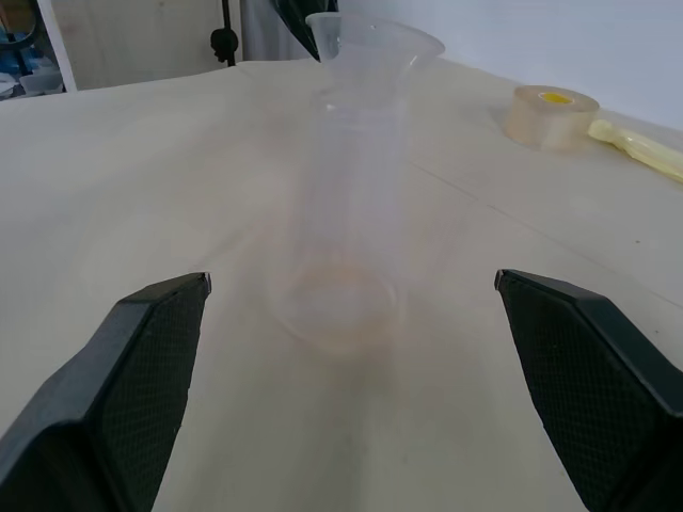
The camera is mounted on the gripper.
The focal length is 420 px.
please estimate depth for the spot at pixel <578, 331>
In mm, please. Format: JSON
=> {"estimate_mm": 70}
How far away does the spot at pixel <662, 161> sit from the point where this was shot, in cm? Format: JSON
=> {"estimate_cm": 46.8}
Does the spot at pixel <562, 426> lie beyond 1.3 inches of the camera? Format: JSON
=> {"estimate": true}
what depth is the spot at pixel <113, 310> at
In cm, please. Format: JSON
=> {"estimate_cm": 7.2}
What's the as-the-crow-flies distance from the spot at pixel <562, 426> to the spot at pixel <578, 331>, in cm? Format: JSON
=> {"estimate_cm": 1.8}
